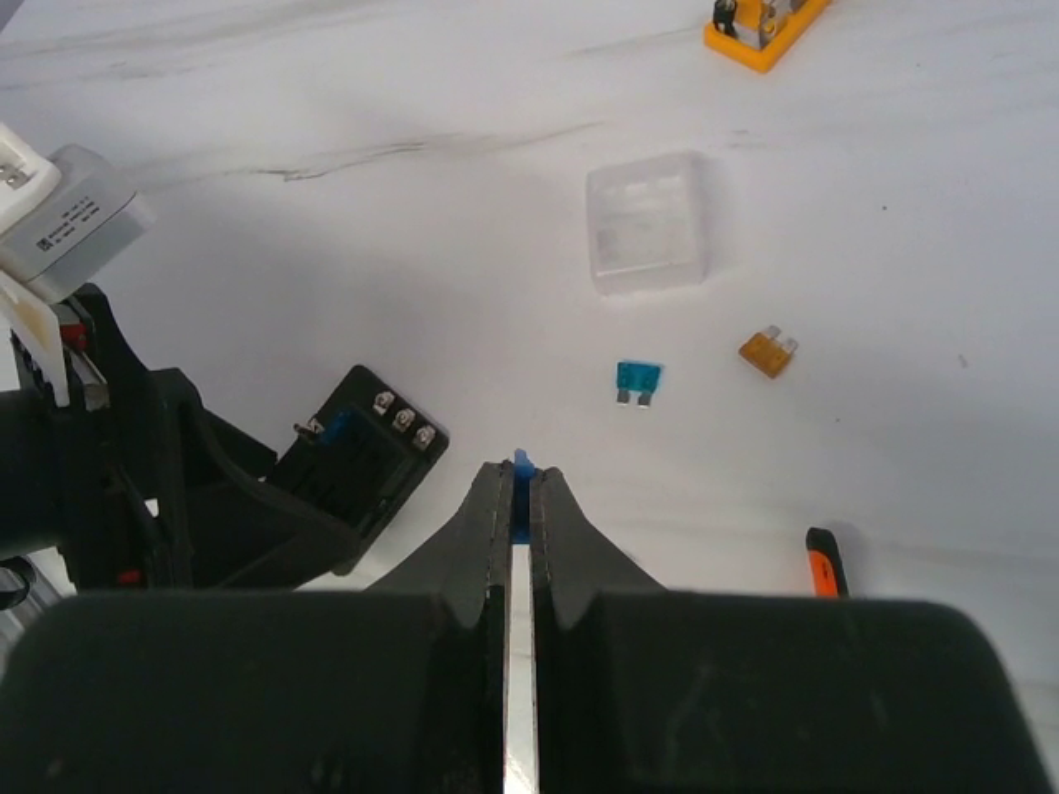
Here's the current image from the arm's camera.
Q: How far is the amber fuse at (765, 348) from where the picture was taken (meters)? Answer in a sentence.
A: From where the picture was taken, the amber fuse at (765, 348) is about 0.279 meters away.
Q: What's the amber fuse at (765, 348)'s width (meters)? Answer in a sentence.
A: A gripper closing on the amber fuse at (765, 348) needs an opening of about 0.019 meters.
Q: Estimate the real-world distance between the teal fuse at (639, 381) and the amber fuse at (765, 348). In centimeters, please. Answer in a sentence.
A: The amber fuse at (765, 348) lies at a distance from the teal fuse at (639, 381) of about 5.6 centimeters.
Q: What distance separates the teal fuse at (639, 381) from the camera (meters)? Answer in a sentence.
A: The z-distance from the camera to the teal fuse at (639, 381) is 0.293 meters.
